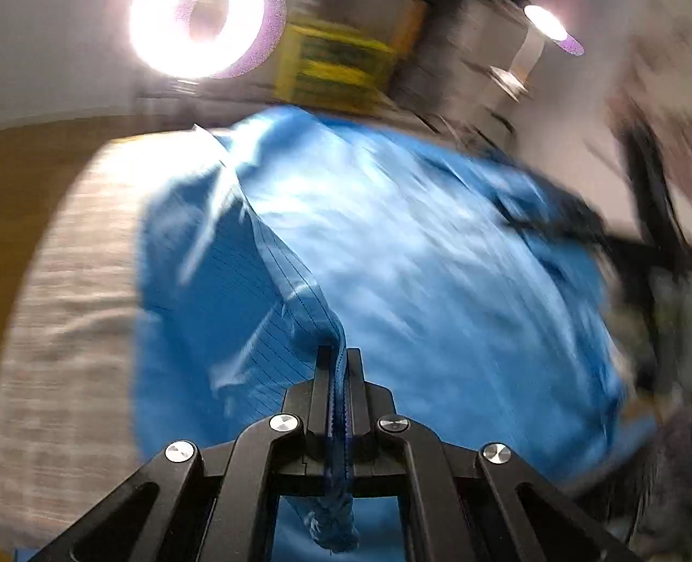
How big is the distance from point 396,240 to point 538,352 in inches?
9.11

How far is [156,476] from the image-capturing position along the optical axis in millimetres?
59

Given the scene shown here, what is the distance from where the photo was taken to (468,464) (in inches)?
2.88

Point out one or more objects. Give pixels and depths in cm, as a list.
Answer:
- tabletop (64, 310): 24.4 cm

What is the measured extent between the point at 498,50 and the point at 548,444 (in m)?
1.85

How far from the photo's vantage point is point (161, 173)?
43.9 centimetres

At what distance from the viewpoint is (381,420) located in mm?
88

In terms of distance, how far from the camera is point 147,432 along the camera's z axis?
20.3 centimetres

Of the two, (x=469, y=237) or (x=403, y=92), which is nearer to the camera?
(x=469, y=237)

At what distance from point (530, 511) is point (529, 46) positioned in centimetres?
164.2

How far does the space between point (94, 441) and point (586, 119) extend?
1.91 m

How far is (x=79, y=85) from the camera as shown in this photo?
3.252 feet

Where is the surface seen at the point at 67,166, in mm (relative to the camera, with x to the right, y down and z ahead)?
(-1014, -412, 850)

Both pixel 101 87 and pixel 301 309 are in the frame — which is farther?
pixel 101 87

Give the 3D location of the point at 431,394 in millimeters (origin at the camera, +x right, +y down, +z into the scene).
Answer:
(76, 100, 278)

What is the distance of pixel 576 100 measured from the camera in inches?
47.20

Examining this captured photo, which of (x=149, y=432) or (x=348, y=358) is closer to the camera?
(x=348, y=358)

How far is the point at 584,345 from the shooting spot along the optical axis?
36.7 centimetres
